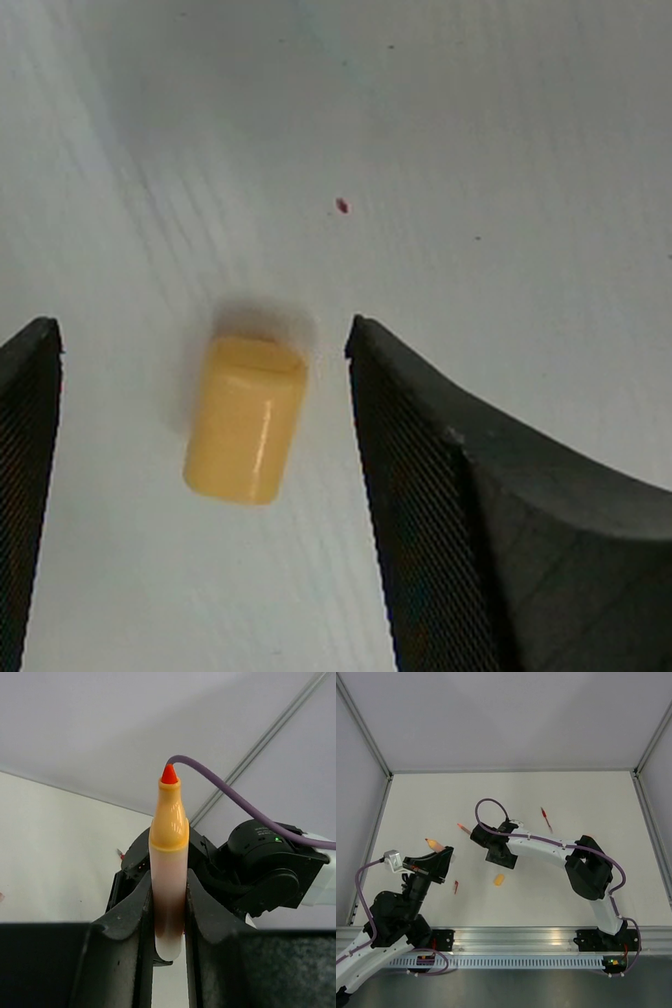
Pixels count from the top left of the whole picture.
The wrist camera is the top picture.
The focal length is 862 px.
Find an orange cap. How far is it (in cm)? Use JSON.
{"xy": [245, 416], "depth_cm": 19.5}
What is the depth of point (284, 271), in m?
0.195
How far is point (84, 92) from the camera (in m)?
0.181
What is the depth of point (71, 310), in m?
0.204
